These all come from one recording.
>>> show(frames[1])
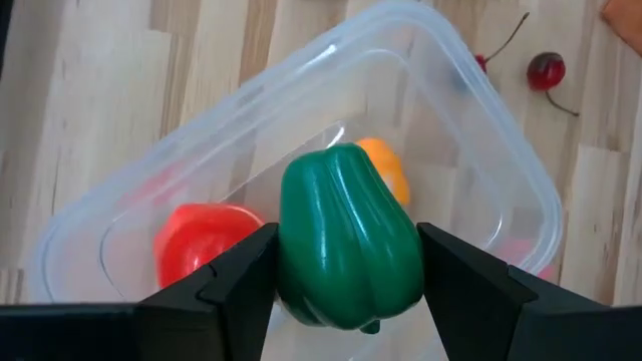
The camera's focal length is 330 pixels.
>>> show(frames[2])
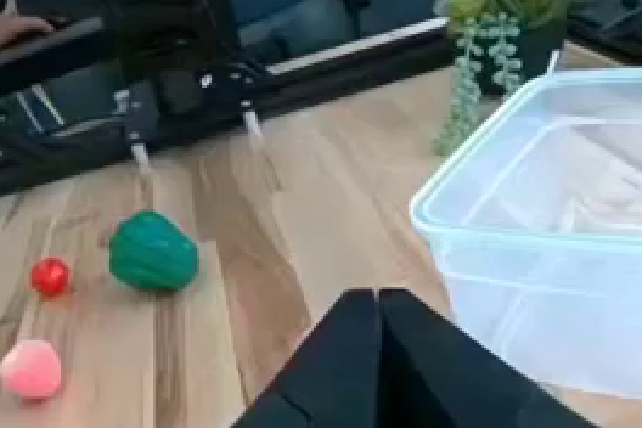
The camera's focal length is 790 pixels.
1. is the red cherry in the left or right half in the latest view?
left
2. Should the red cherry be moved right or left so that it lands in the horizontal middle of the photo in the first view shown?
left
